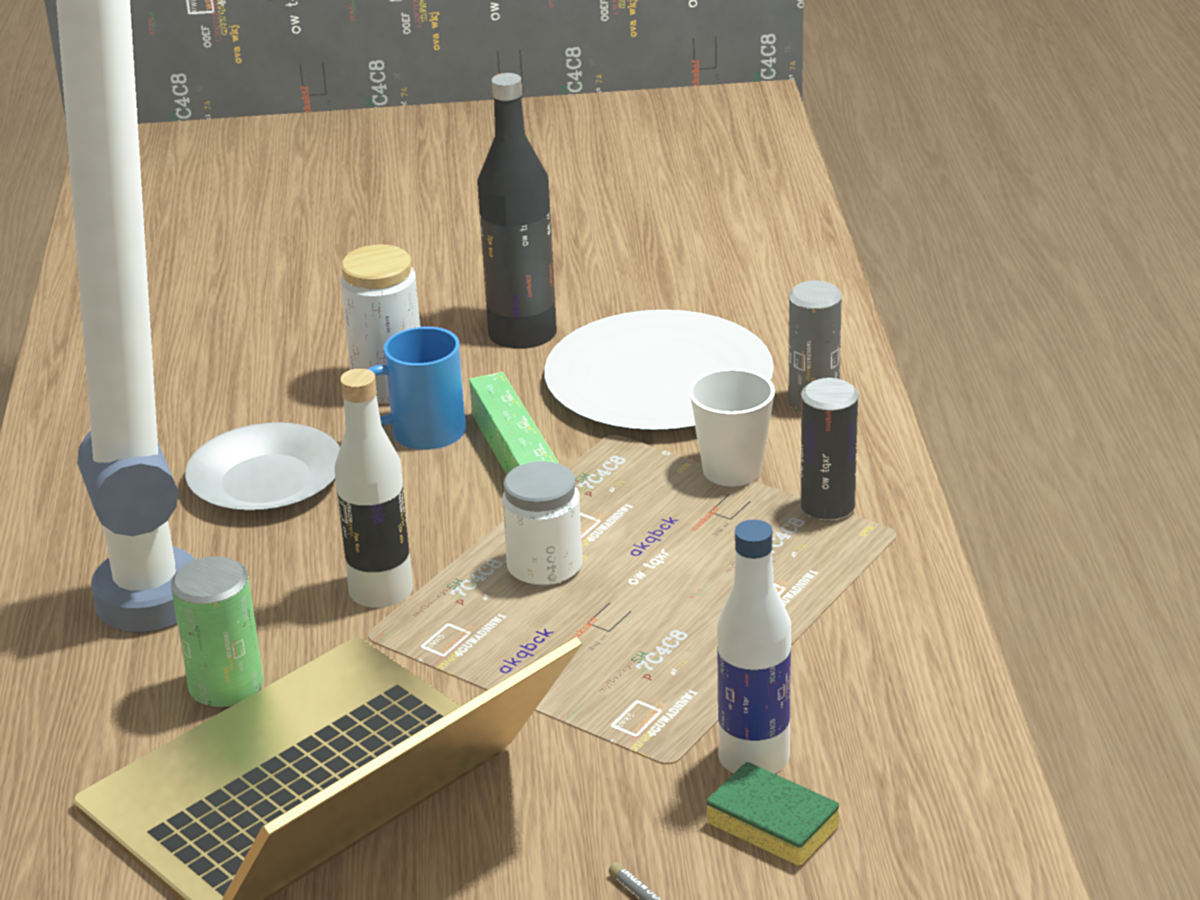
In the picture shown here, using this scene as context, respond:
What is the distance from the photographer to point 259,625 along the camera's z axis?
215.5cm

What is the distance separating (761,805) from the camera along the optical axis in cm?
188.8

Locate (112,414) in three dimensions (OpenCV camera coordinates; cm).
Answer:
(-42.5, -3.1, 204.7)

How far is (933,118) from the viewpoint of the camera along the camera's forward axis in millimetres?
4512

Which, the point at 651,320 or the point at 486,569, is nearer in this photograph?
the point at 486,569

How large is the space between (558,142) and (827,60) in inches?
74.51

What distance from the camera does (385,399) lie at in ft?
8.067

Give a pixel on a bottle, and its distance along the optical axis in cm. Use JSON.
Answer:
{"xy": [371, 500], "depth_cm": 210.6}

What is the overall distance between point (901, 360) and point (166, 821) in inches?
81.91

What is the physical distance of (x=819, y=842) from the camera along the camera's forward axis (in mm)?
1878

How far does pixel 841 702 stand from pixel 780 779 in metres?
0.143

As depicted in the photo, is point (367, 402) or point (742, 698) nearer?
point (742, 698)

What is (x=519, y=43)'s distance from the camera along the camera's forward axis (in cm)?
305.3

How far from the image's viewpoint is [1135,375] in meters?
3.706

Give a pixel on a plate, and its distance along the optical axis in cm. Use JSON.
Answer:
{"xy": [263, 466], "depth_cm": 237.0}

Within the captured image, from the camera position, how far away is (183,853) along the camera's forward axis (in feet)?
6.184

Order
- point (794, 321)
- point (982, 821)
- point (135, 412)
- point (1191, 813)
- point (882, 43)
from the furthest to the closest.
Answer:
point (882, 43), point (1191, 813), point (794, 321), point (135, 412), point (982, 821)

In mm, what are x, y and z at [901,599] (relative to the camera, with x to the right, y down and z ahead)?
(276, 137, 2152)

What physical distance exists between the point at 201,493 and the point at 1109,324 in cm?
197.8
